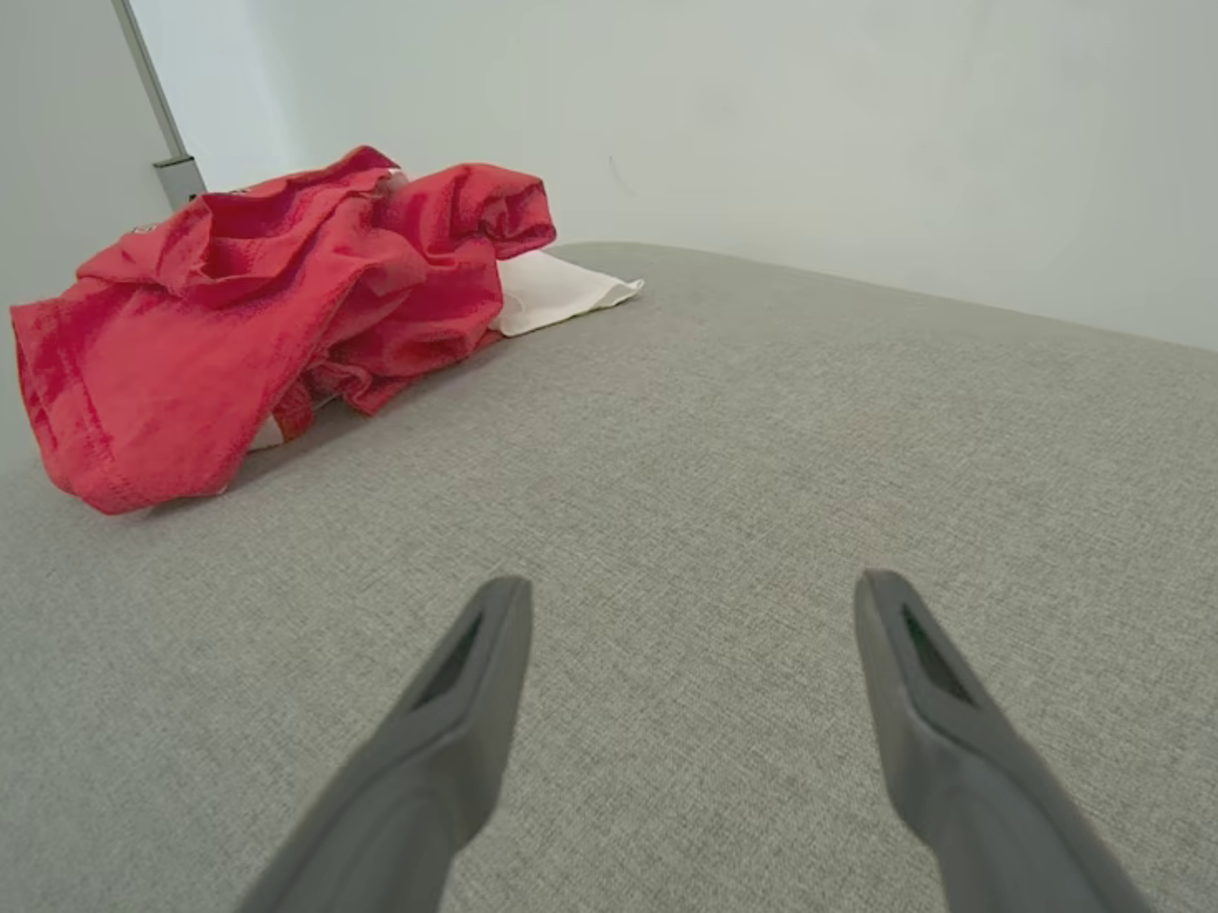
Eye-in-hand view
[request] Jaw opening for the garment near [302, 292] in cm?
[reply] approx. 10.1 cm
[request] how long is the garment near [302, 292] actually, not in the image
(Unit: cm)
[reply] approx. 24.4 cm
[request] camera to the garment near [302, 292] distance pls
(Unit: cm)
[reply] approx. 31.3 cm
